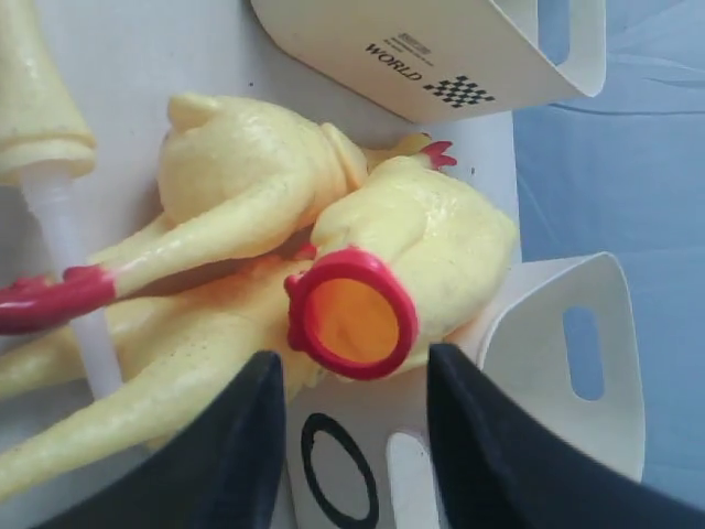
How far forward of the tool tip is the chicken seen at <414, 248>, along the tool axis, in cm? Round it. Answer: 9
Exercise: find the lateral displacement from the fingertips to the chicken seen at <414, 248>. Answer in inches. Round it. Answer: 1 right
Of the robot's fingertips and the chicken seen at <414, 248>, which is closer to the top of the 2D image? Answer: the chicken seen at <414, 248>
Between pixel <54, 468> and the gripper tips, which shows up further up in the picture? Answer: the gripper tips
